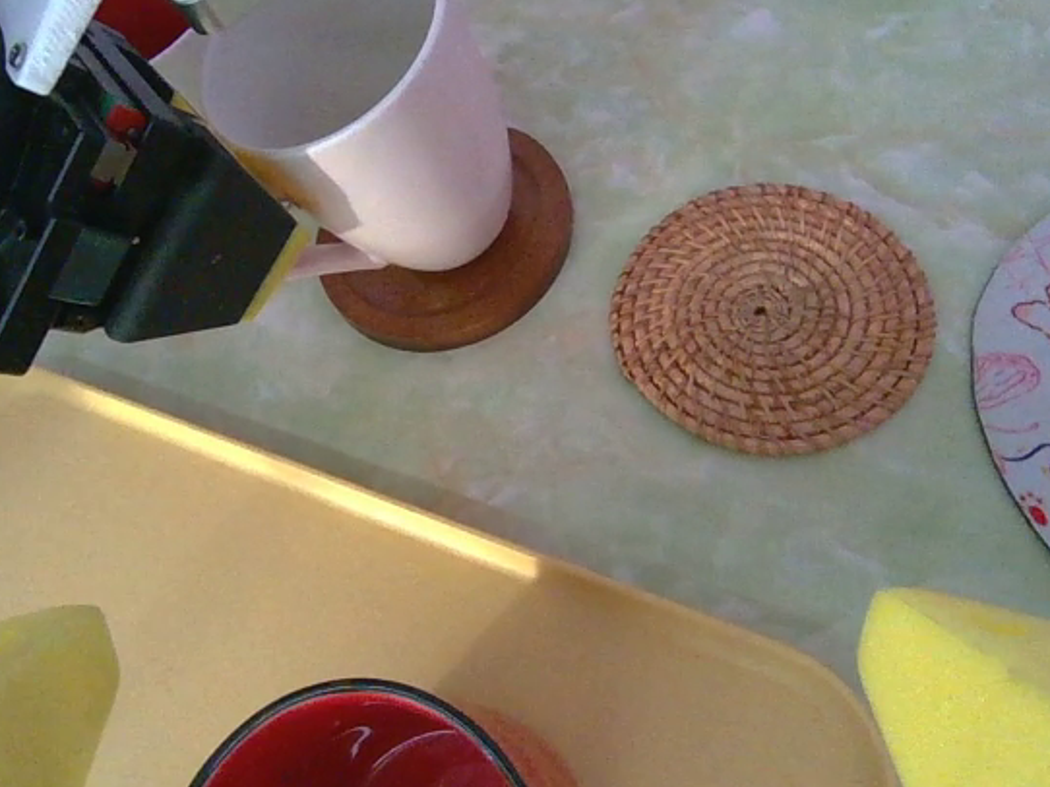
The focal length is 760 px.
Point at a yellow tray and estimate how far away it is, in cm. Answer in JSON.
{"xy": [237, 572], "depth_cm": 27.5}
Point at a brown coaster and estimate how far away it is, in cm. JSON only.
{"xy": [496, 270], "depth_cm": 29.7}
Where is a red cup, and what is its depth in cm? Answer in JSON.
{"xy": [361, 755], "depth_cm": 21.4}
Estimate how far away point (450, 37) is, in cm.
21.0
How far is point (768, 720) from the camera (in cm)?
21.1
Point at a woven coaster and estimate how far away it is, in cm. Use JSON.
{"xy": [775, 318], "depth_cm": 26.4}
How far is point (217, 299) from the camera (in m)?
0.208
